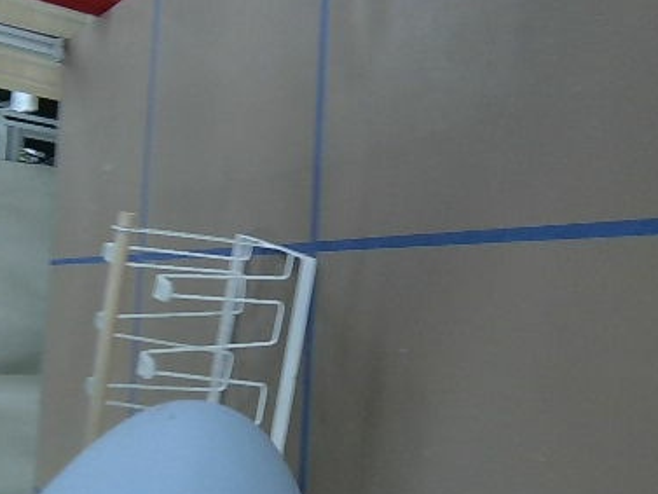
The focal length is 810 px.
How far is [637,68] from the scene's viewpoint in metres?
0.504

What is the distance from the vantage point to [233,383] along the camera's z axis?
0.791 meters

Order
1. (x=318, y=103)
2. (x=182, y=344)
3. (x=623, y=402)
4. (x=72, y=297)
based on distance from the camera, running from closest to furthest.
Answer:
1. (x=623, y=402)
2. (x=318, y=103)
3. (x=182, y=344)
4. (x=72, y=297)

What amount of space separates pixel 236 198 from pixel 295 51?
16.3 centimetres

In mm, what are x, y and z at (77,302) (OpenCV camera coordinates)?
(-363, 81, 1139)

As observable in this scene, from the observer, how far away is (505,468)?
1.787 ft

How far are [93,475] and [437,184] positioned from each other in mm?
496

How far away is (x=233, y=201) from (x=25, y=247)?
25.78 inches

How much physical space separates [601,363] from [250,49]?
1.657ft

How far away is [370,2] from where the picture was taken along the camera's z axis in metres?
0.701

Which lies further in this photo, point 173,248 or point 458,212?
point 173,248

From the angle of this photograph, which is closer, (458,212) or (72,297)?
(458,212)

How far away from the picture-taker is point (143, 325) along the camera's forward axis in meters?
0.973

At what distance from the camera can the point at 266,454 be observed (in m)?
0.174

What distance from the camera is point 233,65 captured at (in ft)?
2.838

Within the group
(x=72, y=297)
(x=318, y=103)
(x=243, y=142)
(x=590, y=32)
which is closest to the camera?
(x=590, y=32)

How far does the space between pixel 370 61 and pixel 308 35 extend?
10.2 centimetres

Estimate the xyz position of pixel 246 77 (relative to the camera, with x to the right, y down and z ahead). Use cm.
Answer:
(-8.6, -17.7, 84.1)

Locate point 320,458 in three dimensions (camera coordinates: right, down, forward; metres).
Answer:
(-0.008, 0.182, 0.693)

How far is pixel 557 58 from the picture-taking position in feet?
1.800

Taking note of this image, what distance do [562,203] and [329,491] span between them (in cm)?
31.3

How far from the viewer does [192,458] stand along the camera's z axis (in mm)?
157

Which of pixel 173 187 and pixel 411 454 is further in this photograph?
pixel 173 187
